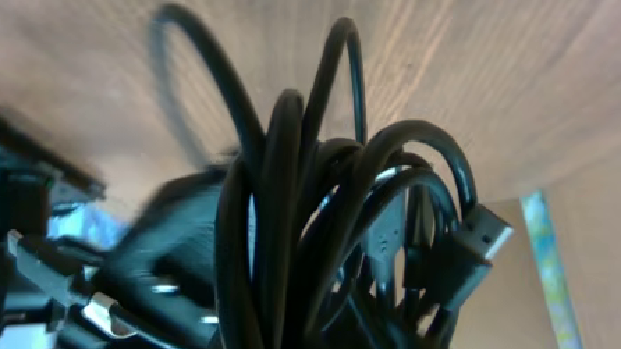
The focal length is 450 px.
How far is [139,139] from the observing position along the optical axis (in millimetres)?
445

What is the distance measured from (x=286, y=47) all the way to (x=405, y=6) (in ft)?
0.28

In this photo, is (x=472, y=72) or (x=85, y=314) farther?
(x=472, y=72)

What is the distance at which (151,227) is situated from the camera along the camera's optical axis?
5.98 inches

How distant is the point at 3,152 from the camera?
368 millimetres

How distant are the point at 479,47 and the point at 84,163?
412mm

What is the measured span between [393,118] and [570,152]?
0.35 m

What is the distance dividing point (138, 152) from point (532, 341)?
815 mm

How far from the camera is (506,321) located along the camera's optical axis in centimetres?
90.1

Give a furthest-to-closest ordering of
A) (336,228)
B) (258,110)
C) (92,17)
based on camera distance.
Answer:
(258,110)
(92,17)
(336,228)

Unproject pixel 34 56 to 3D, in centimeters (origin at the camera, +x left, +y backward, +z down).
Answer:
(18.8, -29.4, -8.1)

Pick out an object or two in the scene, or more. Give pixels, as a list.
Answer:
- cables [302,209]

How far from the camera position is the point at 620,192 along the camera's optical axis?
71.0 cm

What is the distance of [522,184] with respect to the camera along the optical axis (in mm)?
843

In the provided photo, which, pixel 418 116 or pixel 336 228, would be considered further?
pixel 418 116

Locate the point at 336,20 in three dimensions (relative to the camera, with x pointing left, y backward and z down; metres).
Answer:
(-0.017, -0.305, -0.103)

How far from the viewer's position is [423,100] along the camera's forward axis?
0.45m

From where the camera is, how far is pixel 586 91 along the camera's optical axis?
47.6 centimetres
